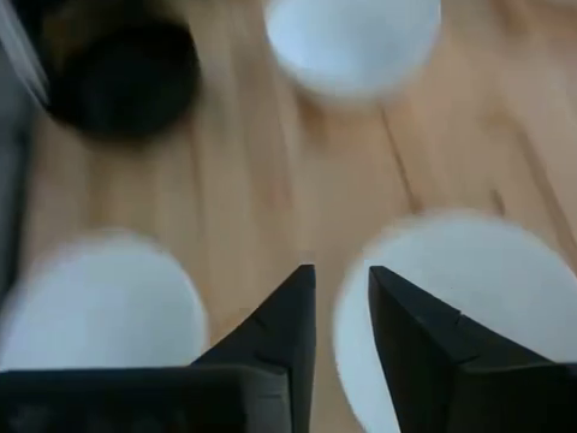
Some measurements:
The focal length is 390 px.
> Does the white bowl at (467, 256) lie on the left-hand or right-hand side of the gripper?
Right.
> In gripper-forward terms, how far away is the black bowl at (125, 83) from the tips?
35.6 cm.
> Is the black bowl at (125, 83) found on the right side of the jaws from the camera's view? Reply YES or NO.
NO.
> How far forward of the tool tip is the white bowl at (467, 256), along the tool axis?
17.3 cm.
> What vertical correction in the tool frame aligns the tool tip with the black bowl at (125, 83)?
4.0 cm up.
